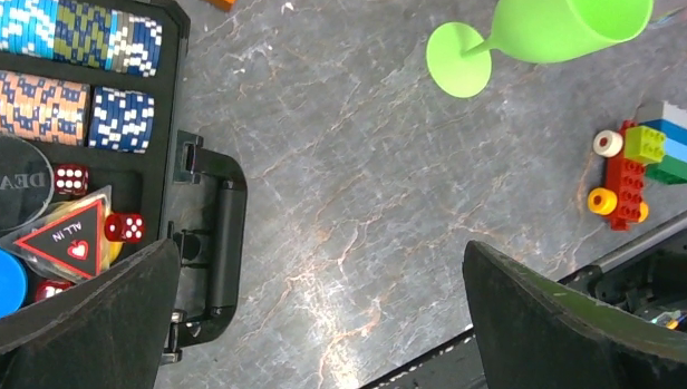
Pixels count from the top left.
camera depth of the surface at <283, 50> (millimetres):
406
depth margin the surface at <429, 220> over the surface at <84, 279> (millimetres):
157
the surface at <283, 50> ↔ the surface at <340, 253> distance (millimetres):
179
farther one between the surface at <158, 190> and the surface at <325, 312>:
surface at <325, 312>
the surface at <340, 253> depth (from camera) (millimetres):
415
